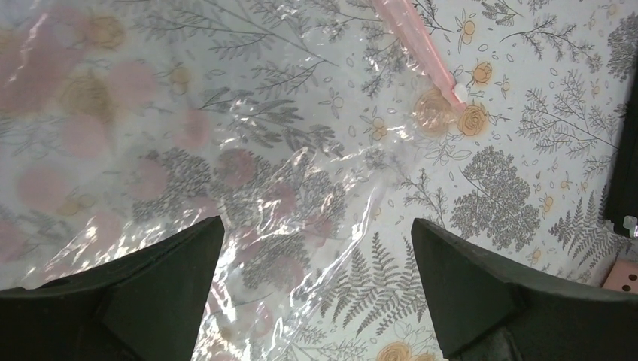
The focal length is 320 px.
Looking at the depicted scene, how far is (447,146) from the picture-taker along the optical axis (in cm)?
27.6

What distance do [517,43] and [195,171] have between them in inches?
11.11

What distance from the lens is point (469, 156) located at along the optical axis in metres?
0.286

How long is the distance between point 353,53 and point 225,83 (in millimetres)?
93

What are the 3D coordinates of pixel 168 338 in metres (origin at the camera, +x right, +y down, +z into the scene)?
(-0.046, 0.047, 0.097)

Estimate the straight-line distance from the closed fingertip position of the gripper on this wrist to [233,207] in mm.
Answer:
100

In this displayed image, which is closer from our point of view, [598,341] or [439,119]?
[598,341]

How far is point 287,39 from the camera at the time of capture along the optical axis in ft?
0.704

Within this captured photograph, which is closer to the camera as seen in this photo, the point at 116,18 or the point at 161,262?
the point at 161,262

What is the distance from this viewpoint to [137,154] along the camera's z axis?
20.2 cm

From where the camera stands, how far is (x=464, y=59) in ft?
0.858

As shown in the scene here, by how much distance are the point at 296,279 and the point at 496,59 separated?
248 millimetres

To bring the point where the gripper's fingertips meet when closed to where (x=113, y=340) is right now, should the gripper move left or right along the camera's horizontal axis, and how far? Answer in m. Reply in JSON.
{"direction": "left", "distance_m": 0.044}

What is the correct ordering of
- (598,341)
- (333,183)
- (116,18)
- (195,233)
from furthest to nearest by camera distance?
(333,183), (116,18), (195,233), (598,341)

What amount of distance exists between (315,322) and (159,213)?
15.6 centimetres

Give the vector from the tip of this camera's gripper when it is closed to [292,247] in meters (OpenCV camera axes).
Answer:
(-0.020, 0.030, 0.103)

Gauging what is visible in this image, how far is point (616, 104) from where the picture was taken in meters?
0.332

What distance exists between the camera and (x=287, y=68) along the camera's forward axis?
0.219 metres

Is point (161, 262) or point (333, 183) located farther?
point (333, 183)

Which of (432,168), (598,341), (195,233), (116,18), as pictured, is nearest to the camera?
(598,341)

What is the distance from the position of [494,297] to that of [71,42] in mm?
234

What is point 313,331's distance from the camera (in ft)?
0.912

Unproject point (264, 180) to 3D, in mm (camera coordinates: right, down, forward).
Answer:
(-40, -3, 232)

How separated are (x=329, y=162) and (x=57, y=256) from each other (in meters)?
0.188

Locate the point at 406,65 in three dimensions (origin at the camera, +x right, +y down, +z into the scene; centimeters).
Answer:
(6.6, -9.0, 24.6)

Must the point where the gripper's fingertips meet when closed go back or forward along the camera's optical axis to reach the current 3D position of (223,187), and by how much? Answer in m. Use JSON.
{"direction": "forward", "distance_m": 0.075}

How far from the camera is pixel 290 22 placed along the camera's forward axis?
0.213m
